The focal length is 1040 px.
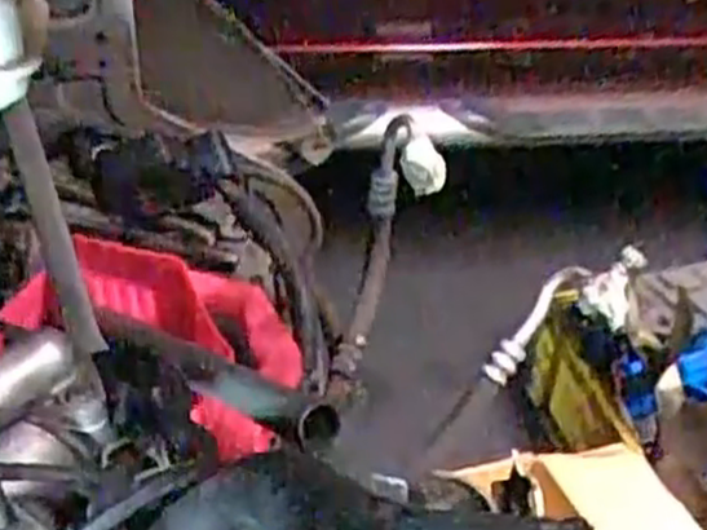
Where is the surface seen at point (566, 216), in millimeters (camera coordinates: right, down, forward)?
(439, -99, 2238)

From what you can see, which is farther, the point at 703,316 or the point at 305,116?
the point at 703,316

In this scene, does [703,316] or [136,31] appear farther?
[703,316]

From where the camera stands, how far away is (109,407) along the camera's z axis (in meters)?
0.53

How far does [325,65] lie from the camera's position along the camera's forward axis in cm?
184.7

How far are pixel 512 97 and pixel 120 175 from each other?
46.16 inches

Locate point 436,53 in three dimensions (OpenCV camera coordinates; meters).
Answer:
(0.145, -0.381, 1.931)

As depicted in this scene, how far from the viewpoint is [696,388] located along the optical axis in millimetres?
1606

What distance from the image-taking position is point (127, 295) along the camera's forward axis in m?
0.78

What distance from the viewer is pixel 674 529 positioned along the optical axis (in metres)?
1.43

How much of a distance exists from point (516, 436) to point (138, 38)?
3.179 ft

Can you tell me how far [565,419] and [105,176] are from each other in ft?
3.23

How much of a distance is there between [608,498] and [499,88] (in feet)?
2.83

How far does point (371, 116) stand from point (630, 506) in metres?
0.86

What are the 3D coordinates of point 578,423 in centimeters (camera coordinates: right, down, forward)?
(35.7, 25.5, 170.3)

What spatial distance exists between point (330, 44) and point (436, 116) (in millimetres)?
236

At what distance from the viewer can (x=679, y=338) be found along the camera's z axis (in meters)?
1.70

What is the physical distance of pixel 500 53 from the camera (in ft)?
6.49

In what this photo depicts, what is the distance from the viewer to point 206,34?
105.9 cm

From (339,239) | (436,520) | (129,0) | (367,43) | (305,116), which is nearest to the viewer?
(436,520)

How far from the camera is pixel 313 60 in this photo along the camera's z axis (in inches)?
72.02

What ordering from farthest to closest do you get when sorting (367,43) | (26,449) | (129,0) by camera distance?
(367,43) → (129,0) → (26,449)

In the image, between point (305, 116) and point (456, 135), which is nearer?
point (305, 116)
